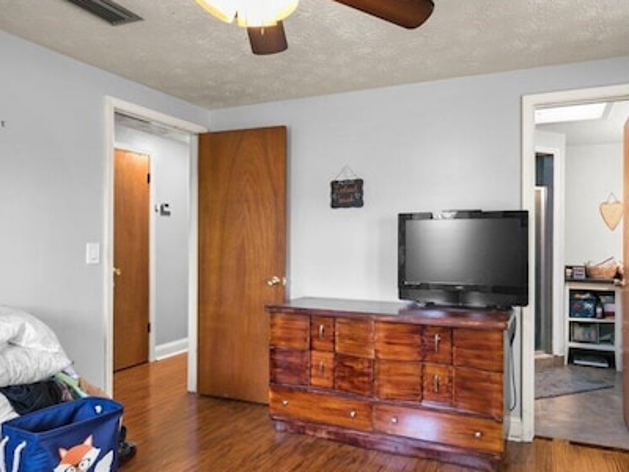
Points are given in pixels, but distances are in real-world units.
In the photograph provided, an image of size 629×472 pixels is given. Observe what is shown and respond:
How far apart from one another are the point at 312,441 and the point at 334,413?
0.25m

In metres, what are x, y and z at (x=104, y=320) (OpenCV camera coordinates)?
(-1.39, 0.57, 3.20)

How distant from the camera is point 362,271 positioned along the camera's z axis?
341 centimetres

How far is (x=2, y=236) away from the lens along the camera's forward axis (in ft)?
8.82

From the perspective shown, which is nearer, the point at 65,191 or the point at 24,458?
the point at 24,458

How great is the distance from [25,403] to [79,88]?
6.26 feet

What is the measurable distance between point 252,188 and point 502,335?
7.31 ft

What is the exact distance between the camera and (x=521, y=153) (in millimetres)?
2865

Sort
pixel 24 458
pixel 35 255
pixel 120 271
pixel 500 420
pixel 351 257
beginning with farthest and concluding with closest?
1. pixel 120 271
2. pixel 351 257
3. pixel 35 255
4. pixel 500 420
5. pixel 24 458

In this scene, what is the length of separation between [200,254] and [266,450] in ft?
5.82

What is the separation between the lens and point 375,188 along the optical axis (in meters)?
3.36

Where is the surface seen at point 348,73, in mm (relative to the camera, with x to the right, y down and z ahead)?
(244, -1100, 3051)

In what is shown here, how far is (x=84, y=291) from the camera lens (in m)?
3.09

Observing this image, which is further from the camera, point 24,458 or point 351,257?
point 351,257

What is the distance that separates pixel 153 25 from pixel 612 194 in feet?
16.1

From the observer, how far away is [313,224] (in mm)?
3623

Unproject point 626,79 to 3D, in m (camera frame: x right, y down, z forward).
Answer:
(1.92, -0.96, 2.58)

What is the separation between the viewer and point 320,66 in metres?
2.96

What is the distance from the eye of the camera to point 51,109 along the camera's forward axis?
9.60 feet

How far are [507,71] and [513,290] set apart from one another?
1.46 m

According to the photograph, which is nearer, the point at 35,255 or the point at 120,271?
the point at 35,255

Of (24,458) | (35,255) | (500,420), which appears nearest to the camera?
(24,458)

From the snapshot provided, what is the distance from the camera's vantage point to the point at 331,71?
9.95 feet
